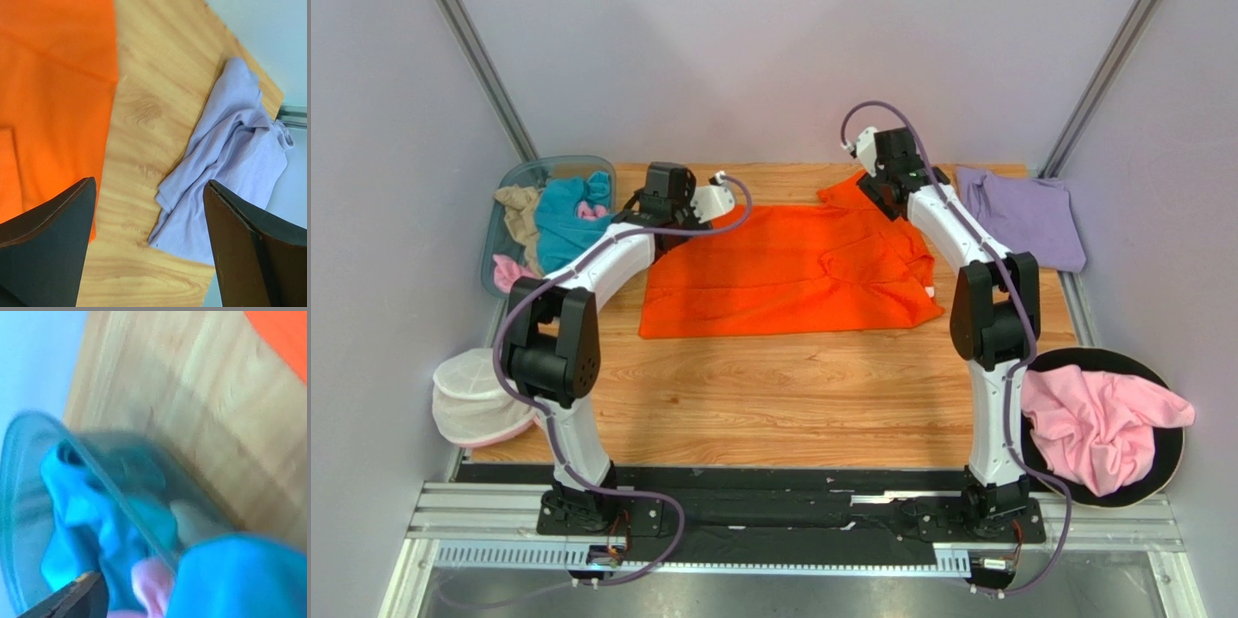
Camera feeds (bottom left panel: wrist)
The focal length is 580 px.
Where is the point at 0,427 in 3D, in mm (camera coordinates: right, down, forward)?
(-120, -28, 488)

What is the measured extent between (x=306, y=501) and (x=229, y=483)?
61mm

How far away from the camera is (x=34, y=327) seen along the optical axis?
424 millimetres

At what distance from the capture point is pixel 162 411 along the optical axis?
1.273ft

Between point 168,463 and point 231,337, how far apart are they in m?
0.097

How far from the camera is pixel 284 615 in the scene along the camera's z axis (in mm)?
200

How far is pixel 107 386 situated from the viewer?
1.444ft

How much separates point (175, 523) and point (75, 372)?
0.192m

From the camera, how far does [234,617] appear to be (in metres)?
0.207

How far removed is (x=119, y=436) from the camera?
0.377 metres

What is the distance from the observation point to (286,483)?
12.16 inches

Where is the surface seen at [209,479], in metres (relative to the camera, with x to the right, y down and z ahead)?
(0.036, 0.010, 0.363)

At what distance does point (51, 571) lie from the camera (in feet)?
1.307

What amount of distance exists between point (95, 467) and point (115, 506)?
23mm

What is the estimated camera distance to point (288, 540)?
1.038 feet

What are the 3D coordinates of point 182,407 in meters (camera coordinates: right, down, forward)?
(0.019, -0.035, 0.371)
